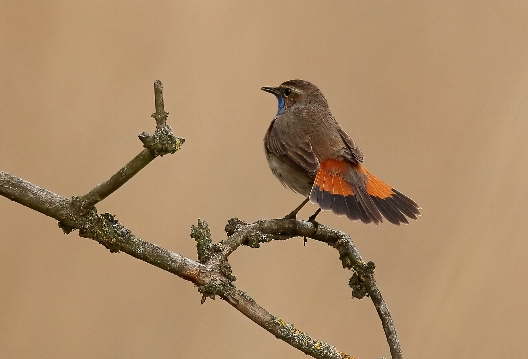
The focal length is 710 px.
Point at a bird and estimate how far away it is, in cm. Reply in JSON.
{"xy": [326, 160], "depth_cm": 47.4}
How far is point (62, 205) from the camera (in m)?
0.334
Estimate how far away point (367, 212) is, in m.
0.435
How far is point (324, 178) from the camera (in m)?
0.457
